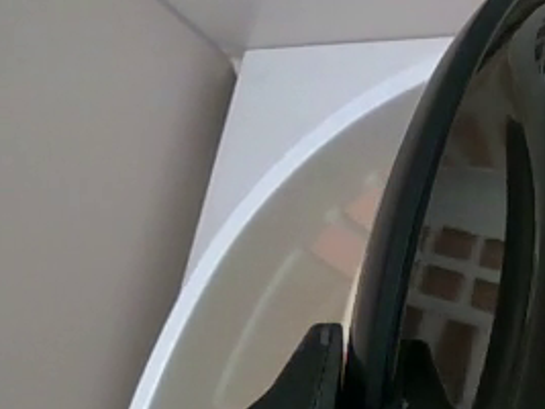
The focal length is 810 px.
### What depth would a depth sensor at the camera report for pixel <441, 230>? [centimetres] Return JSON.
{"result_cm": 15.1}

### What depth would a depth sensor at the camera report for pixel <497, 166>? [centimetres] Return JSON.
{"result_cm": 16.3}

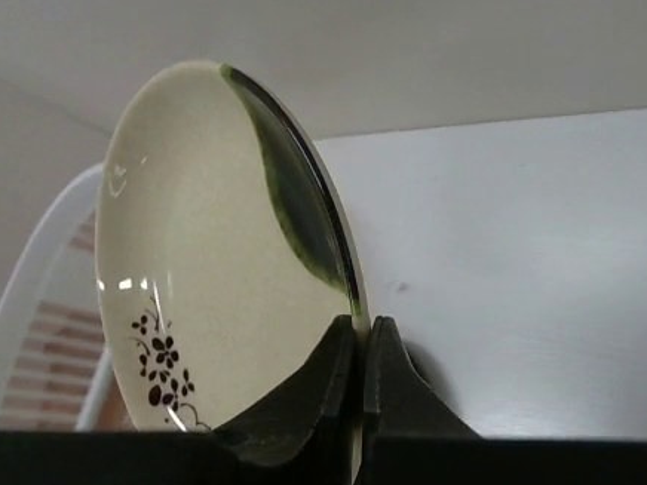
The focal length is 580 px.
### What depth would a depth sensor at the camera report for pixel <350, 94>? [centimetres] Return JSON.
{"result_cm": 49.7}

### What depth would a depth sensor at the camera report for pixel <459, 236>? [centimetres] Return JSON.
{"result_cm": 44.5}

